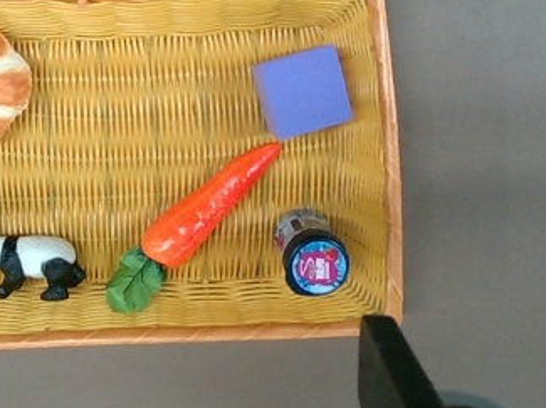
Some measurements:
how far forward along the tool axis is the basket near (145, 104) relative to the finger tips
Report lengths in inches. About 15.8 in along the axis.
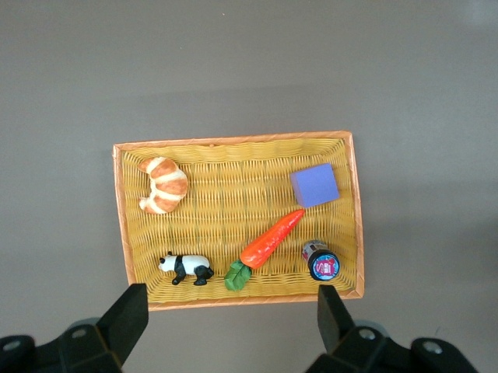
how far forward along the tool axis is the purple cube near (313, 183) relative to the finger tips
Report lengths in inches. About 13.2 in along the axis.
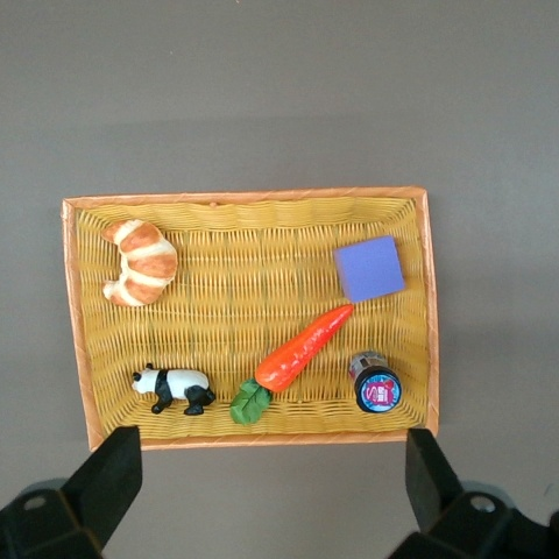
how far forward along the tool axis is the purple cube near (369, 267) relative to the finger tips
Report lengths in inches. About 13.0 in along the axis.
